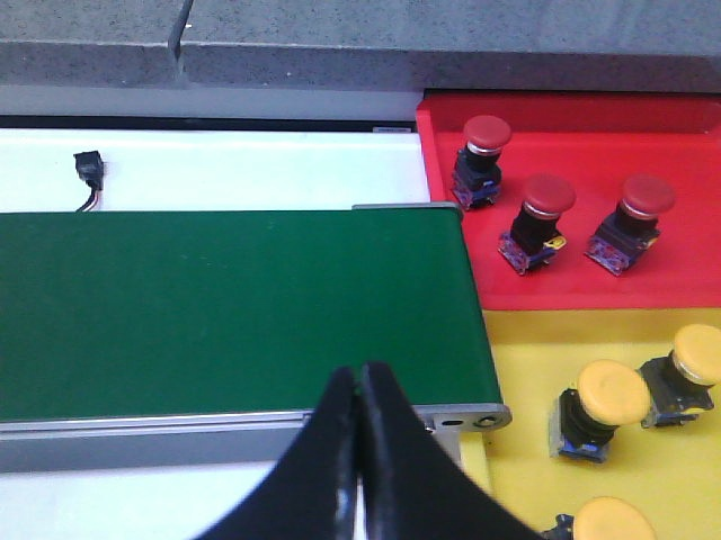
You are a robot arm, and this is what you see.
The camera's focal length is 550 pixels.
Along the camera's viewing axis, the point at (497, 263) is 0.450 meters out.
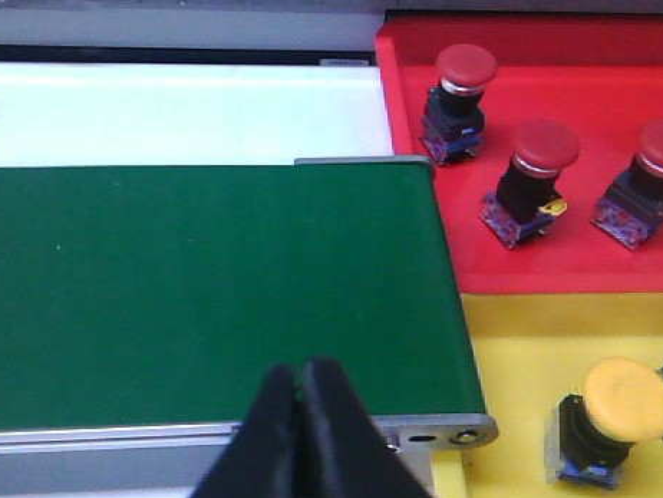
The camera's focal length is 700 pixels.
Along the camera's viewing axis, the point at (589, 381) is 0.312 meters out.
